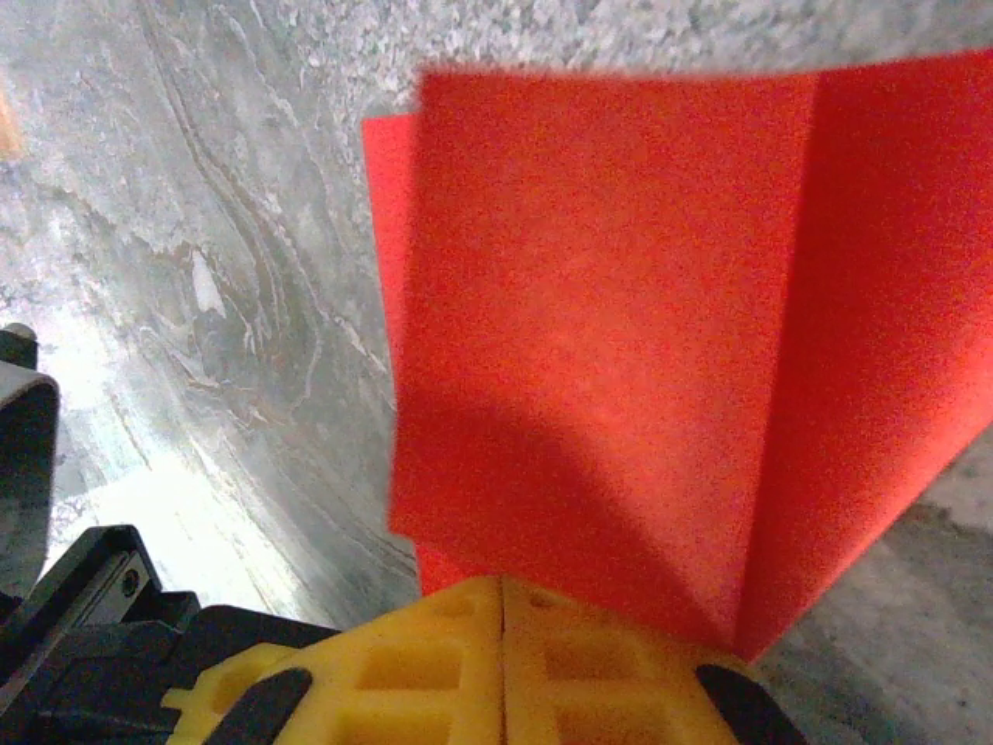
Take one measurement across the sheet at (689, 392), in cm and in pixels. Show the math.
Real size: about 5.6 cm
Edge pixels: (678, 79), (699, 639)
Size in the image = sqrt((699 - 678)^2 + (639 - 79)^2) = 560 px
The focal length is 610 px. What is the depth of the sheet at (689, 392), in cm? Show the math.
Distance = focal length * real size / size in the image = 610 * 5.6 / 560 = 6.1 cm
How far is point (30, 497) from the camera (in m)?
0.09
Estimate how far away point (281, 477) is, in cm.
16.2
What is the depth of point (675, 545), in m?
0.06
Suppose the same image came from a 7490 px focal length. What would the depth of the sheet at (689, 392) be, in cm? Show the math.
Distance = focal length * real size / size in the image = 7490 * 5.6 / 560 = 74.9 cm
